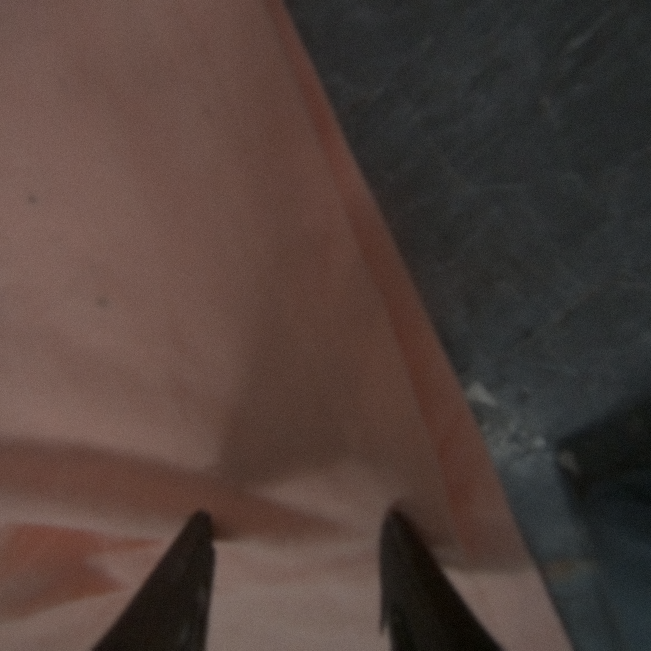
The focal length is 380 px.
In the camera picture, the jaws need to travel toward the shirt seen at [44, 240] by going up.
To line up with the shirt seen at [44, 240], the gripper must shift left.
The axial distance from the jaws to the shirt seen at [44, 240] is 2.3 cm.
